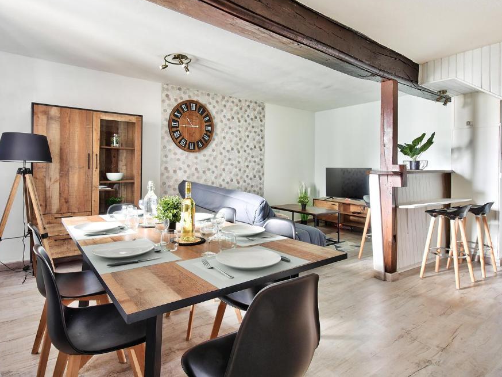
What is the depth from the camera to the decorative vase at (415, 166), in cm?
365.0
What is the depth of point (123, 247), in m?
1.440
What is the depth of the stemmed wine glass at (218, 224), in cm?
158.9
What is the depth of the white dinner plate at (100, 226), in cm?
193.0
